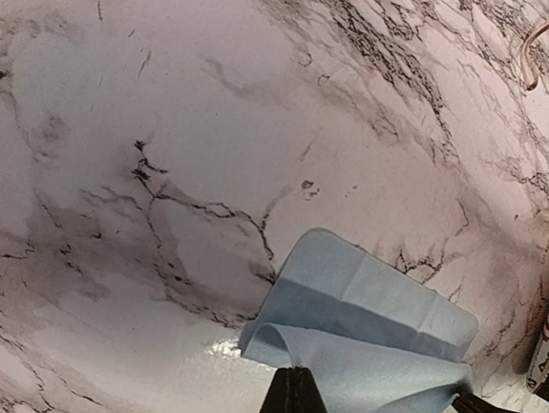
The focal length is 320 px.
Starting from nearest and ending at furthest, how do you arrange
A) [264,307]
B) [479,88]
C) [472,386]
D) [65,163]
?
[65,163] < [264,307] < [479,88] < [472,386]

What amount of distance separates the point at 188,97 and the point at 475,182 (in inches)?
5.71

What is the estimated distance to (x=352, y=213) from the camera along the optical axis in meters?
0.13

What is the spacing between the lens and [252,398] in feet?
0.41

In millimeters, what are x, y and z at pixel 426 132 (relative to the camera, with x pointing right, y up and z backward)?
(70, 35, -136)

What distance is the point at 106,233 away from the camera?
0.340ft

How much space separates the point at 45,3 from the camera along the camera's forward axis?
0.09m

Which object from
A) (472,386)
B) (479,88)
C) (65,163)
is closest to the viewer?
(65,163)

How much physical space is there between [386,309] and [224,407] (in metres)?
0.09

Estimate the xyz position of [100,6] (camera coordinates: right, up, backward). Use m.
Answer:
(-0.066, 0.075, -0.093)

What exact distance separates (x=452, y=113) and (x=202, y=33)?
12.1cm

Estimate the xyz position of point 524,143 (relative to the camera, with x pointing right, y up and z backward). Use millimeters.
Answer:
(159, 41, -161)

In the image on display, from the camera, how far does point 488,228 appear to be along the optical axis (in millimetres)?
155

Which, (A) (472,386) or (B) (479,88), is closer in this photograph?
(B) (479,88)

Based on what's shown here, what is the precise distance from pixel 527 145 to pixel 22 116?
265 millimetres

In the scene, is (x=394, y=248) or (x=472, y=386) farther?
(x=472, y=386)

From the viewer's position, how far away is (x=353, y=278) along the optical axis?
0.433ft

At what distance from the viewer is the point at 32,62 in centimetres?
8.9

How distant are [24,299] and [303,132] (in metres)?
0.13

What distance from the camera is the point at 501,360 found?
17.8 centimetres

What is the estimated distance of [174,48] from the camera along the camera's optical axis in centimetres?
10.4

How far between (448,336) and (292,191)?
126 millimetres

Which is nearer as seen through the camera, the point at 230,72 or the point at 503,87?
the point at 230,72
